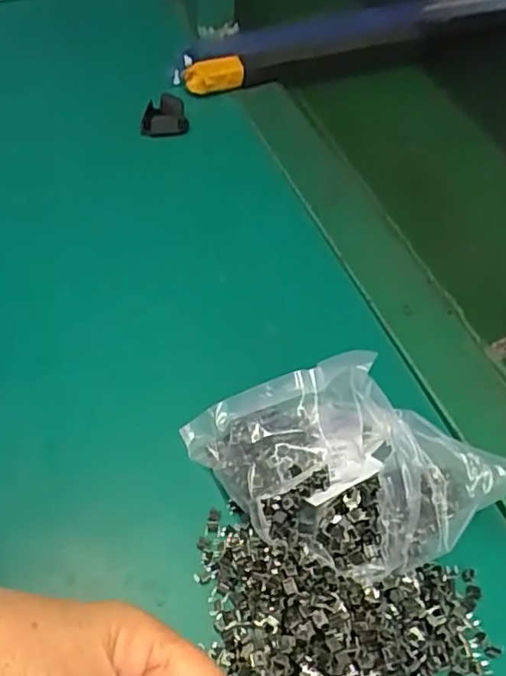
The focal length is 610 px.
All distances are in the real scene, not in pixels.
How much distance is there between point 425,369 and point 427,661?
7.41 inches

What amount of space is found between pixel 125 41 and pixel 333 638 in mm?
783

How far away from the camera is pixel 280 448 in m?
0.326

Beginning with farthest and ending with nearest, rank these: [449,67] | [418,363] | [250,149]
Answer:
[449,67]
[250,149]
[418,363]

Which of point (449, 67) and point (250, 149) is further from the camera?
point (449, 67)

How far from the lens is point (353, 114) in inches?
28.83

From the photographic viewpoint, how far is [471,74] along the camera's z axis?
29.43 inches

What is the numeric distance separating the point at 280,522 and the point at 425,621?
0.085 metres

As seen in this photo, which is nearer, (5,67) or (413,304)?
(413,304)

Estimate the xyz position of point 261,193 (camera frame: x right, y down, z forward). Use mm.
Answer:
(2, -137, 662)

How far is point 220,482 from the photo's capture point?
34.2cm

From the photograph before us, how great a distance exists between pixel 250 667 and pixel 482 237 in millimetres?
808

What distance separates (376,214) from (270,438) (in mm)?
256

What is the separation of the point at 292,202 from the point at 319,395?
0.374 meters

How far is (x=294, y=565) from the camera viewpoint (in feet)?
1.029

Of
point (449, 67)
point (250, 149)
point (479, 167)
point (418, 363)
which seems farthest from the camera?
point (479, 167)

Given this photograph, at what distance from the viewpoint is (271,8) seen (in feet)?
2.825

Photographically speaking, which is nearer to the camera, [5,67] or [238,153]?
[238,153]

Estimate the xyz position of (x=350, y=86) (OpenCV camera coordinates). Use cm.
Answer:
(8.8, -23.9, 68.9)

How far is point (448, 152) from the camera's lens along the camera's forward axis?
2.766ft

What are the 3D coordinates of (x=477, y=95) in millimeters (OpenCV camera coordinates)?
(234, -251, 777)

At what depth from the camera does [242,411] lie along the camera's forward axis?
34.9cm

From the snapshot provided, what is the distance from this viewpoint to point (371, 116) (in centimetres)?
74.7
